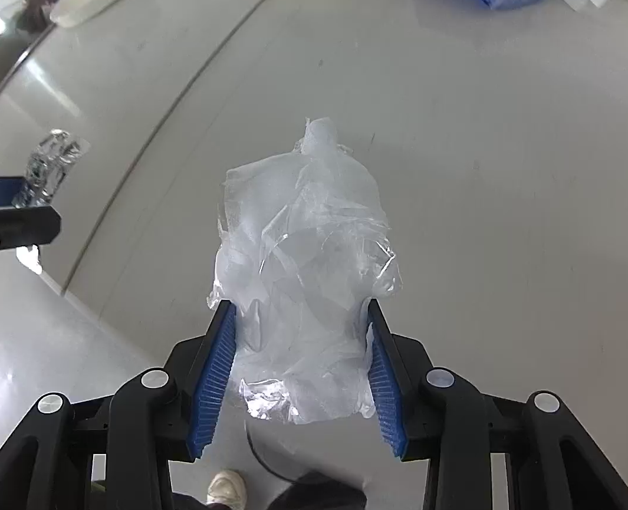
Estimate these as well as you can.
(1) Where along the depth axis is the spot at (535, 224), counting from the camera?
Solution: 0.198 meters.
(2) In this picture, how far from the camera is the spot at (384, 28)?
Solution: 0.275 meters.
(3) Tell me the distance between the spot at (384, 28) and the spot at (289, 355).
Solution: 0.296 meters.
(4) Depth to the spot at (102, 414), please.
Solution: 0.067 meters.
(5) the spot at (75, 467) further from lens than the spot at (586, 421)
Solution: Nope.
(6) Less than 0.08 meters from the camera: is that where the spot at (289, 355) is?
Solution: Nope.
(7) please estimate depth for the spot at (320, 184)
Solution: 0.114 meters.
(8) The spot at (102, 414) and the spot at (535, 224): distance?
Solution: 0.235 meters.
